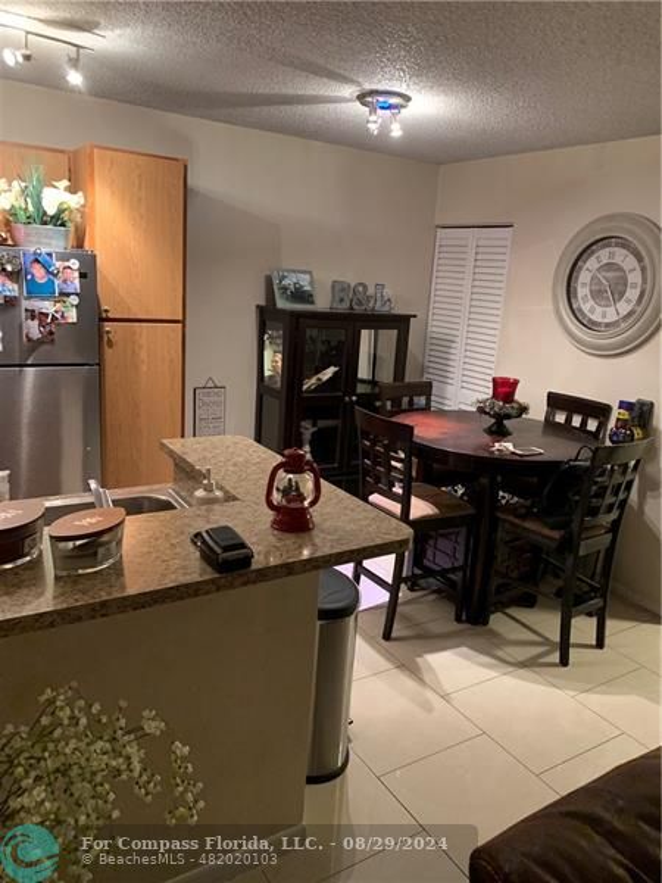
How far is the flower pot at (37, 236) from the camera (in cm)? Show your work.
Edges: (10, 235), (71, 240)
Actual size ~ 28.1 cm
Size in the image = sqrt((71 - 10)**2 + (240 - 235)**2) = 61 px
Focal length ~ 630 px
Depth = focal length * actual size / size in the image = 630 * 28.1 / 61 = 290.2 cm
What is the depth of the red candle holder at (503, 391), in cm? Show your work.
Edges: (491, 388), (517, 388)
Actual size ~ 13.7 cm
Size in the image = 517 - 491 = 26 px
Depth = focal length * actual size / size in the image = 630 * 13.7 / 26 = 332.0 cm
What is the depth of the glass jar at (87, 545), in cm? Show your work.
Edges: (48, 536), (124, 536)
Actual size ~ 15.1 cm
Size in the image = 124 - 48 = 76 px
Depth = focal length * actual size / size in the image = 630 * 15.1 / 76 = 125.2 cm
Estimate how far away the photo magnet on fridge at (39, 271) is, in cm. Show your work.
Edges: (39, 250), (39, 299)
Actual size ~ 22.2 cm
Size in the image = 299 - 250 = 49 px
Depth = focal length * actual size / size in the image = 630 * 22.2 / 49 = 285.4 cm
